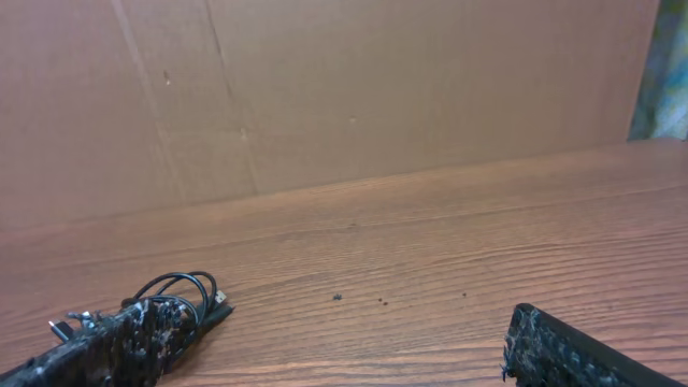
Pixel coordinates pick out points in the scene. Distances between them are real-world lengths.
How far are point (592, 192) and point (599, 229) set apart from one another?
3.91 inches

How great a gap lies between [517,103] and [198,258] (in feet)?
1.850

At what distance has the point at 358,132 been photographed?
61.0 centimetres

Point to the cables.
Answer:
(214, 316)

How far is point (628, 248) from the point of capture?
36.6 centimetres

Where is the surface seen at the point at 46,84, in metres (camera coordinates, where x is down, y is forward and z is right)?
(-0.179, 0.575, -0.490)

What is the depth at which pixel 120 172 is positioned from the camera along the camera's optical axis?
640 mm

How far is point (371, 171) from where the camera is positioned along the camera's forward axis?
64.1cm

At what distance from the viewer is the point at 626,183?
0.487 meters

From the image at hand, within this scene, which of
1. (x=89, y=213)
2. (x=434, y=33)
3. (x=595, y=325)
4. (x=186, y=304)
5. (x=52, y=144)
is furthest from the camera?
(x=89, y=213)

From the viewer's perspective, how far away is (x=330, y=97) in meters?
0.585

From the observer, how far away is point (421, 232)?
17.94 inches

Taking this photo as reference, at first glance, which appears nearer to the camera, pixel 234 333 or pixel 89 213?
pixel 234 333

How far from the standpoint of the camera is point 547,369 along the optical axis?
0.259ft

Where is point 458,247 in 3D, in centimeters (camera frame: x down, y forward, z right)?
(6.7, 41.5, 14.0)

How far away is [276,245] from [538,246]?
32.4cm

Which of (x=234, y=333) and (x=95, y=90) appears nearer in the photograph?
(x=234, y=333)

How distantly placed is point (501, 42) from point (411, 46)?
0.143m
